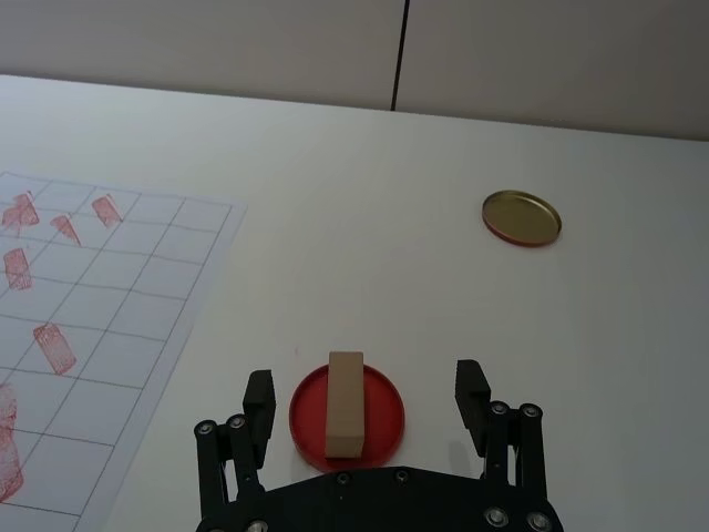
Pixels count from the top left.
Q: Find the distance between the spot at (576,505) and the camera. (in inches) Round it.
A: 9 inches
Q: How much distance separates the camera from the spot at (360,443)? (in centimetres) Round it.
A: 22 centimetres
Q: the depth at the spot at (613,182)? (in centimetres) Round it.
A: 42 centimetres
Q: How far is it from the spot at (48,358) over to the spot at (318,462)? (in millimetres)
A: 176 millimetres
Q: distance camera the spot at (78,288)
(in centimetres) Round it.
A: 30 centimetres
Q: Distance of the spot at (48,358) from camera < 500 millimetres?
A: yes
